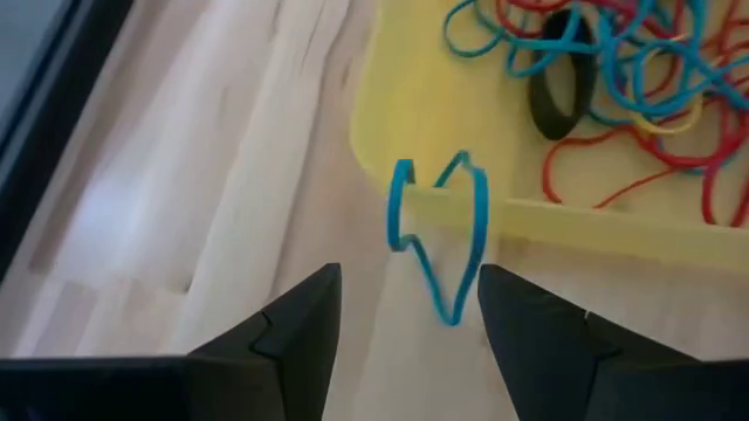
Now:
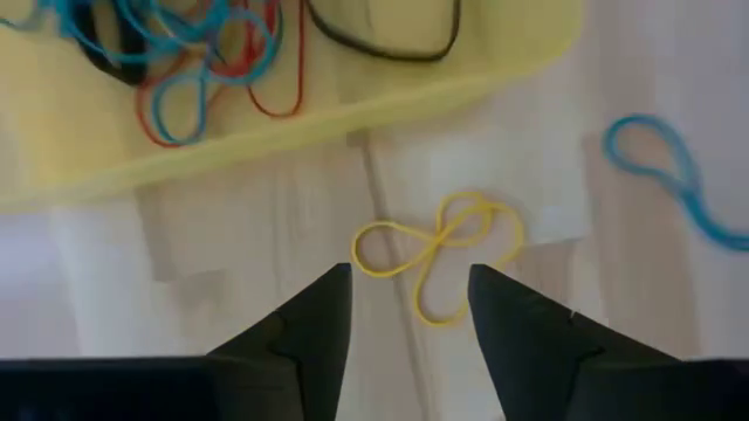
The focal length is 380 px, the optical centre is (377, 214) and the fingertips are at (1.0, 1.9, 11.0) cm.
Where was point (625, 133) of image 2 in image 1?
out of view
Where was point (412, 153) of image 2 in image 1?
out of view
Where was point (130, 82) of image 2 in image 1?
[547, 136]
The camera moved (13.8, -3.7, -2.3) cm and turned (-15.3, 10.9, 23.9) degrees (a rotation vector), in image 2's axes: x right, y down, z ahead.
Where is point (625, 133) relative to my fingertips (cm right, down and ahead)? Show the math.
In image 1: out of view, so can't triangulate
Depth ≈ 18.5 cm
Right of the camera = (x - centre x) * depth / focal length = (625 - 377) * 18.5 / 380 = 12.1 cm
Down from the camera = (y - centre y) * depth / focal length = (133 - 214) * 18.5 / 380 = -3.9 cm
From the fingertips = (right, down, depth) - fingertips = (12.1, -3.9, 18.5) - (1.0, 1.9, 11.0) = (11.1, -5.8, 7.5) cm
Between the fingers? no
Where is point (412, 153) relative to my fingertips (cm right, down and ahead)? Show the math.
In image 1: out of view, so can't triangulate
Depth ≈ 18.7 cm
Right of the camera = (x - centre x) * depth / focal length = (412 - 377) * 18.7 / 380 = 1.7 cm
Down from the camera = (y - centre y) * depth / focal length = (153 - 214) * 18.7 / 380 = -3.0 cm
From the fingertips = (right, down, depth) - fingertips = (1.7, -3.0, 18.7) - (1.0, 1.9, 11.0) = (0.7, -4.9, 7.7) cm
Between the fingers? no
